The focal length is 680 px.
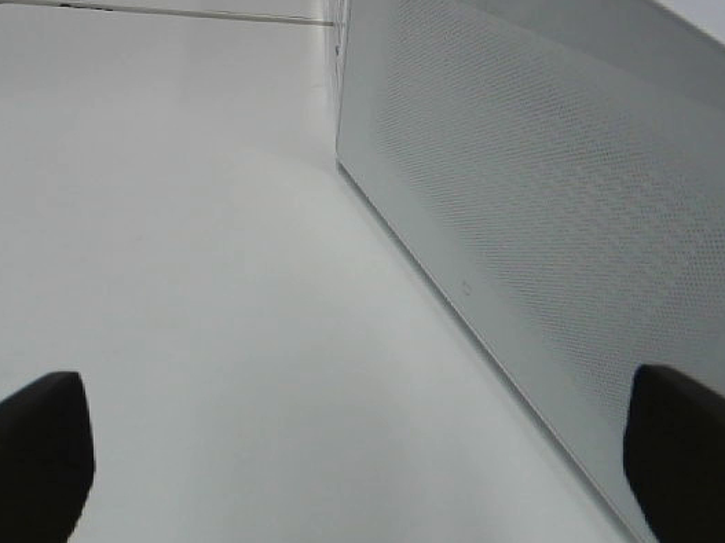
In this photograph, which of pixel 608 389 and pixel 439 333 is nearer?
pixel 608 389

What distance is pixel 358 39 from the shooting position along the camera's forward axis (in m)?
0.457

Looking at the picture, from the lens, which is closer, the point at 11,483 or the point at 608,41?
the point at 11,483

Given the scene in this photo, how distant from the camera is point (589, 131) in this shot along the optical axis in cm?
30.2

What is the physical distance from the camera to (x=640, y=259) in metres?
0.301

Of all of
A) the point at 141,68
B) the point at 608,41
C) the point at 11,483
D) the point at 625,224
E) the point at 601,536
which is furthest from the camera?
the point at 141,68

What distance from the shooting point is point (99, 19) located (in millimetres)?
675

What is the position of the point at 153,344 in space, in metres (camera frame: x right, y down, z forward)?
(-0.132, 0.046, 0.434)

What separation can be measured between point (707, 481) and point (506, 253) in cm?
29.5

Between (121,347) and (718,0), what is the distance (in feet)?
1.206

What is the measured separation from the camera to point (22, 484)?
9.9cm

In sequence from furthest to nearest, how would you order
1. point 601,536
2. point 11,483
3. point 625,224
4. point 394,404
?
point 394,404
point 601,536
point 625,224
point 11,483

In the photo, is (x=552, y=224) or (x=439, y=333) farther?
(x=439, y=333)

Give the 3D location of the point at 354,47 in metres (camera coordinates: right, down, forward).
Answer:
(-0.006, -0.155, 0.464)

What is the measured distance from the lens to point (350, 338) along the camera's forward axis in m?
0.447

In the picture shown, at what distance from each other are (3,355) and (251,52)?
0.370 metres

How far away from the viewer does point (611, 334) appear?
335 millimetres

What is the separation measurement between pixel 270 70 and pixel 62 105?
185 mm

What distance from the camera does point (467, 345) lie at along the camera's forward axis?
1.479 feet

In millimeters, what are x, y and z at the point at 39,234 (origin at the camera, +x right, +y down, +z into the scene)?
(-230, -27, 486)

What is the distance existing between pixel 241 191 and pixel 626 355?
1.036 feet

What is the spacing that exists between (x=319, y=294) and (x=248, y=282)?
5.1 centimetres

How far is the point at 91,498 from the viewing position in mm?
369
